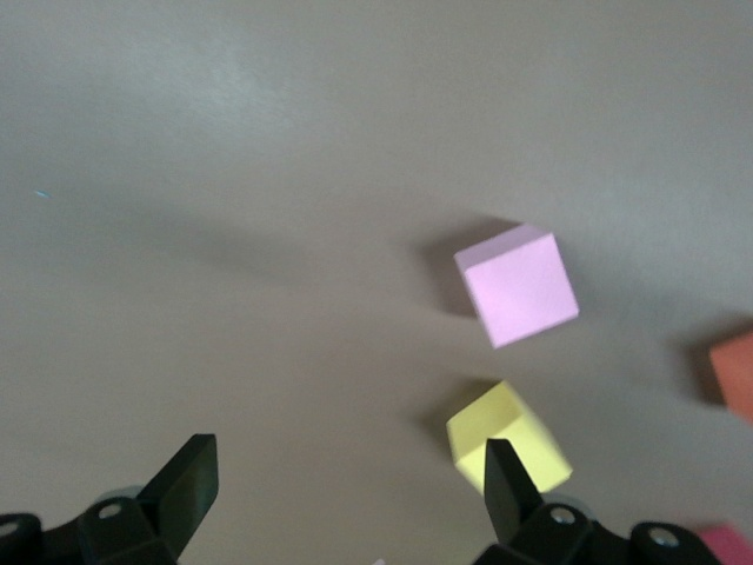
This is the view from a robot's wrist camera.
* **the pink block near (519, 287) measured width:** 0.06 m
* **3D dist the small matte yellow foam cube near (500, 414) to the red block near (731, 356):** 0.19 m
